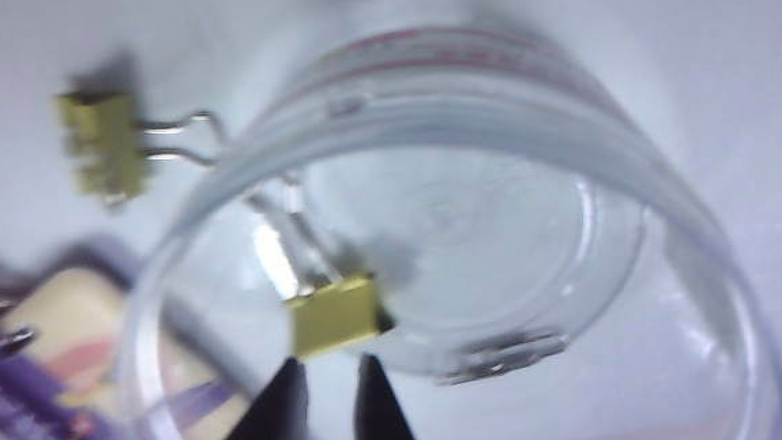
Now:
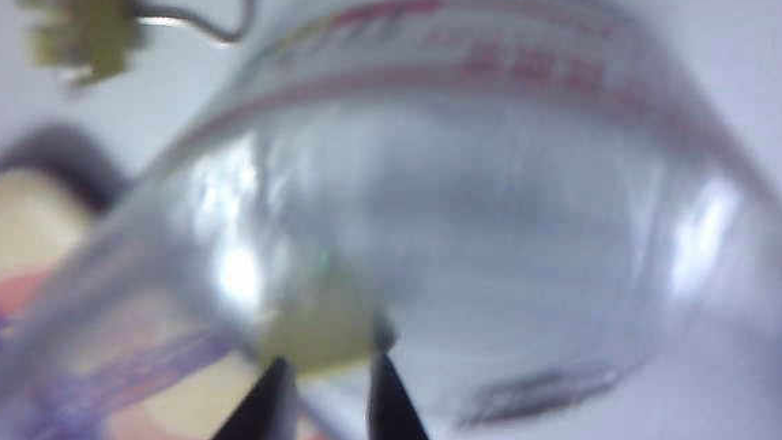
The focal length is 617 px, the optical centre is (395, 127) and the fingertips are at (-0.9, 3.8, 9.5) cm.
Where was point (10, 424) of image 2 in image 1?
out of view
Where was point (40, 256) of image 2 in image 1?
[87, 331]
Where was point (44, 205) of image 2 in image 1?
[89, 293]
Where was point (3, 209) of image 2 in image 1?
[58, 300]
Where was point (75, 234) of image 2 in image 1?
[112, 313]
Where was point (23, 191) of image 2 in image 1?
[73, 285]
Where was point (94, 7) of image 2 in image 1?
[119, 153]
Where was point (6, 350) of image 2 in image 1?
[64, 410]
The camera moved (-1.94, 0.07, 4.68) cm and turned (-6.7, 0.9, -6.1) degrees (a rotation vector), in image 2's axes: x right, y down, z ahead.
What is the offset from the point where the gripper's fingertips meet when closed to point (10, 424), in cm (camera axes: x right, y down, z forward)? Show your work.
In image 1: out of view, so can't triangulate
Depth by eye ≈ 14.1 cm
Right of the camera = (x − centre x) × depth ÷ focal length = (10 − 395) × 14.1 ÷ 617 = -8.8 cm
Down from the camera = (y − centre y) × depth ÷ focal length = (424 − 127) × 14.1 ÷ 617 = 6.8 cm
From the fingertips = (right, down, depth) − fingertips = (-8.8, 6.8, 14.1) − (-0.9, 3.8, 9.5) = (-7.9, 3.0, 4.6) cm
If I closed now, would that point be between the fingertips? no
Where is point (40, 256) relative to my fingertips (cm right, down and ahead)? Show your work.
In image 1: (87, 331)
Lens distortion: small, but the parallax is too slight for a reliable depth
Depth by eye ≈ 11.7 cm
Right of the camera = (x − centre x) × depth ÷ focal length = (40 − 395) × 11.7 ÷ 617 = -6.7 cm
Down from the camera = (y − centre y) × depth ÷ focal length = (256 − 127) × 11.7 ÷ 617 = 2.4 cm
From the fingertips = (right, down, depth) − fingertips = (-6.7, 2.4, 11.7) − (-0.9, 3.8, 9.5) = (-5.8, -1.4, 2.2) cm
If I closed now, would that point be between the fingertips? no
